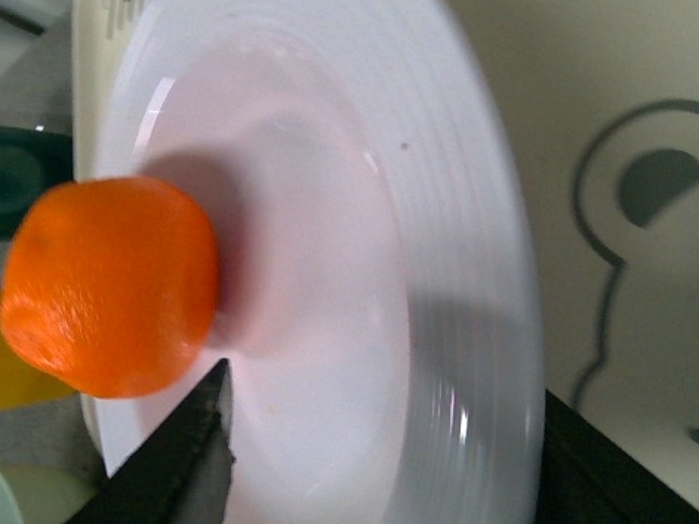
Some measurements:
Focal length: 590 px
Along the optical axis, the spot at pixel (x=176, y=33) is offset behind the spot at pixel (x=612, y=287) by 69 millimetres.
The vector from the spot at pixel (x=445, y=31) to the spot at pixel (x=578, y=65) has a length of 44 millimetres.
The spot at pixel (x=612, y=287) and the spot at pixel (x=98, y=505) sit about 105 millimetres from each other.
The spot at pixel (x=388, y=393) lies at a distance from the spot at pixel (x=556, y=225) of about 58 millimetres.
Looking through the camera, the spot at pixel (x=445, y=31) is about 100 millimetres away.
